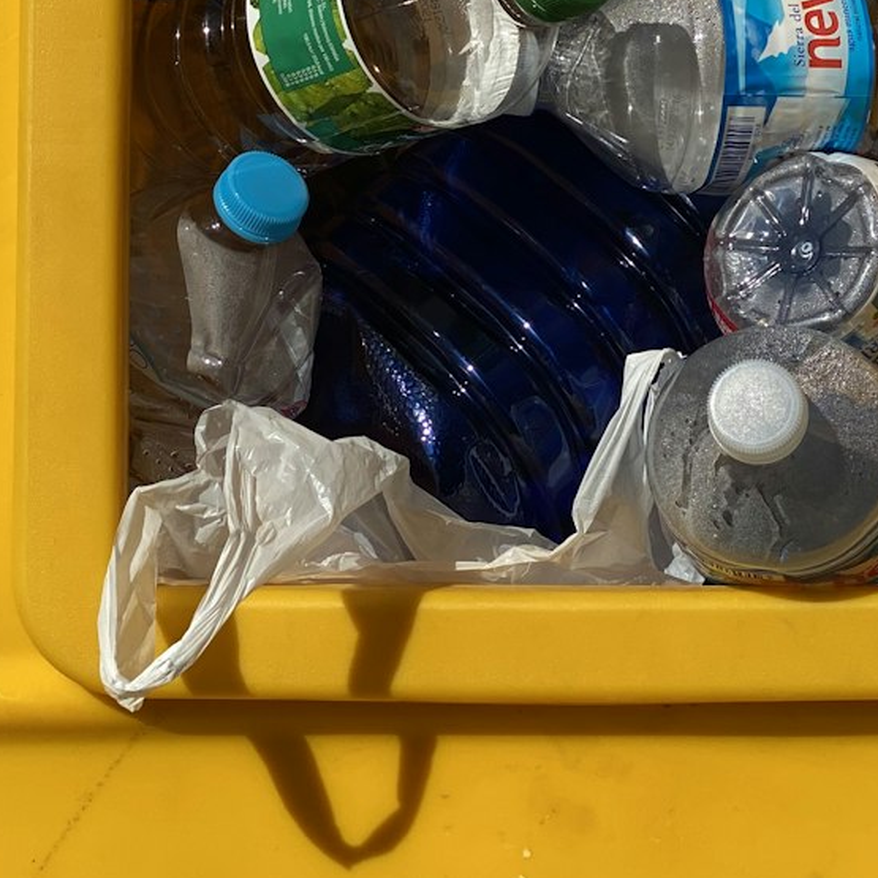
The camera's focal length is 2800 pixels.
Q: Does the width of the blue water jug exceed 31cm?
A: No
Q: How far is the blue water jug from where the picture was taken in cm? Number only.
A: 101.6
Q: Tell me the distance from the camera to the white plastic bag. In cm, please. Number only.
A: 92.0
